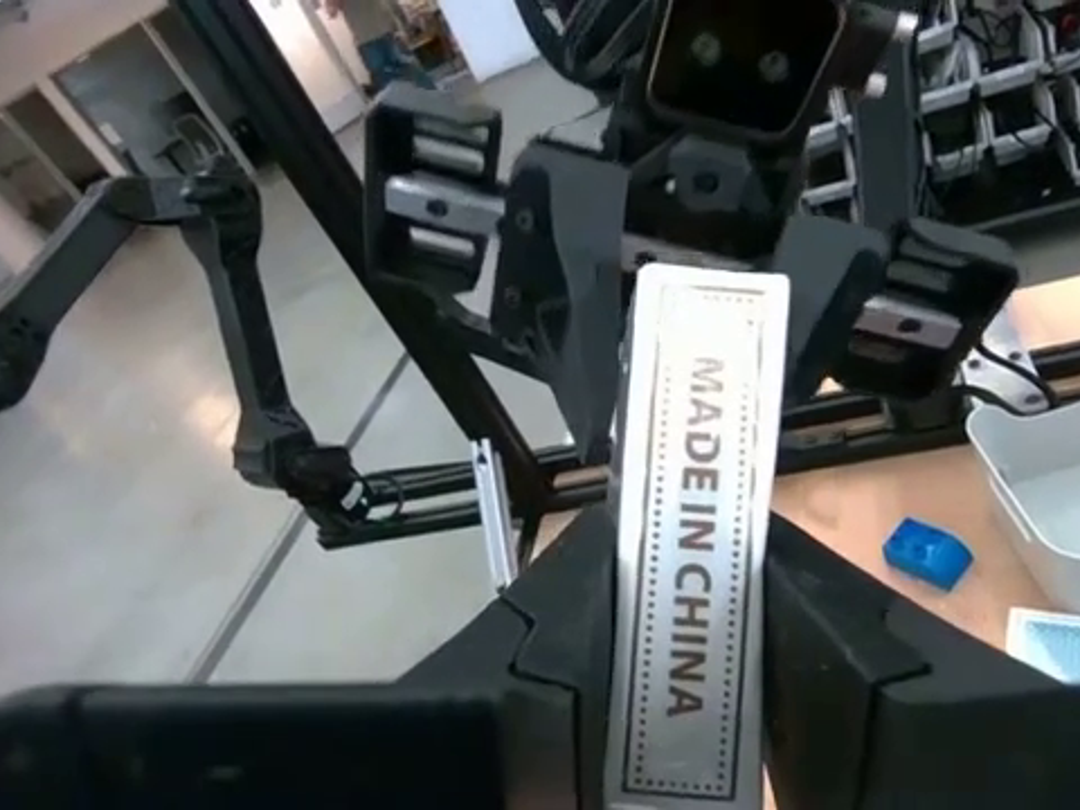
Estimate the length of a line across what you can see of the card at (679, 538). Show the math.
Real size ≈ 1.8 cm
Endpoints: (617, 535), (765, 544)
Size in pixels = √((765 - 617)² + (544 - 535)²) = 148 px
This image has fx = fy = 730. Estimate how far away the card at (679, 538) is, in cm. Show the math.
Distance from the camera = focal length × real size / size in pixels = 730 × 1.8 / 148 = 8.9 cm
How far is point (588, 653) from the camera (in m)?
0.063
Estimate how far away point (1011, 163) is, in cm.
192.5
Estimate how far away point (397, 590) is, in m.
2.032
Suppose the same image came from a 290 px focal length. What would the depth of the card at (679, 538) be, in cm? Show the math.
Distance from the camera = focal length × real size / size in pixels = 290 × 1.8 / 148 = 3.5 cm
